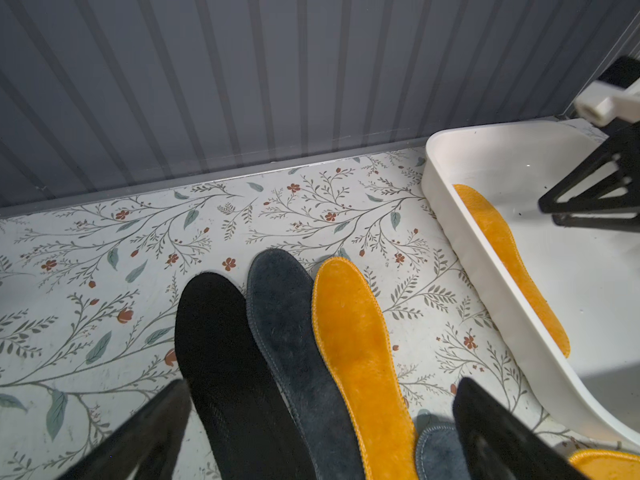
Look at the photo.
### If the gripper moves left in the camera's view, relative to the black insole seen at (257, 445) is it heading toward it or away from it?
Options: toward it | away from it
toward it

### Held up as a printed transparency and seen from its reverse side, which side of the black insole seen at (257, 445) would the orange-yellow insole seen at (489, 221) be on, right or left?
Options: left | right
left

